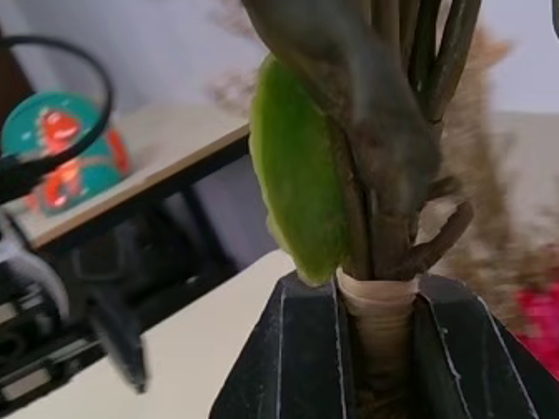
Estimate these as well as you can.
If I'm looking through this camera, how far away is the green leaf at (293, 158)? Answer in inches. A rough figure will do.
It's roughly 3 in from the lens.
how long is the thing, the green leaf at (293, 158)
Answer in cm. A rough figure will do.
close to 3 cm
